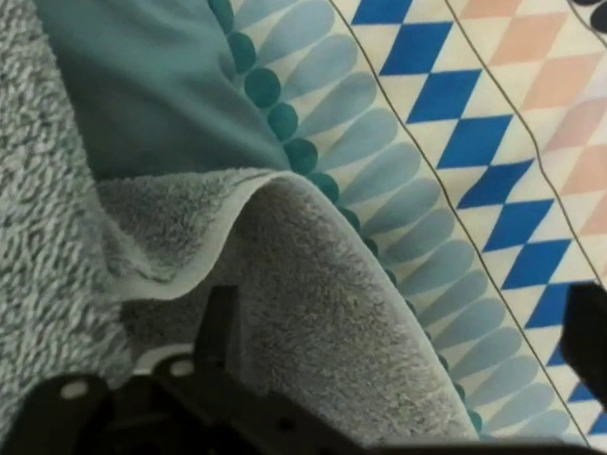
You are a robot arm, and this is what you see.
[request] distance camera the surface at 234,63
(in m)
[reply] 0.247 meters
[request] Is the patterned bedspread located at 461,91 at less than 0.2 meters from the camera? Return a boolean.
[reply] false
